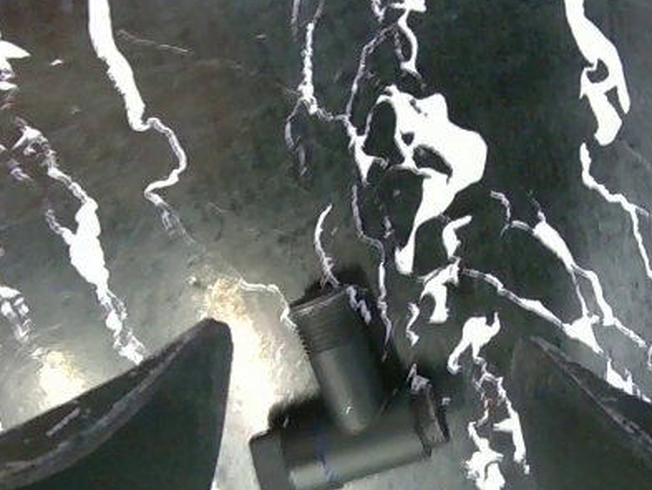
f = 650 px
Operator: Compute the depth of pixel x=316, y=52 in camera coordinates. (in cm) A rough figure will do.
Robot: about 21 cm
Operator: depth of the small black tee fitting @ x=340, y=437
(in cm) A rough figure will do.
Robot: about 21 cm
Operator: Find how much deeper pixel x=432, y=436 is than pixel x=553, y=426 in this image. (in cm) A rough figure will do.
Robot: about 9 cm
Operator: Not the pixel distance, the real one: how far is the small black tee fitting @ x=340, y=437 from pixel x=432, y=436, in cm? A rough figure will do.
Robot: about 3 cm
Operator: How distant is pixel x=120, y=40 from pixel x=410, y=181, in cm? A rough figure will do.
Robot: about 10 cm
Operator: Say the depth of pixel x=120, y=40. (in cm) A rough figure will do.
Robot: about 22 cm
Operator: Please tell me the depth of pixel x=410, y=181 as seen from the camera. (in cm) A rough figure will do.
Robot: about 21 cm
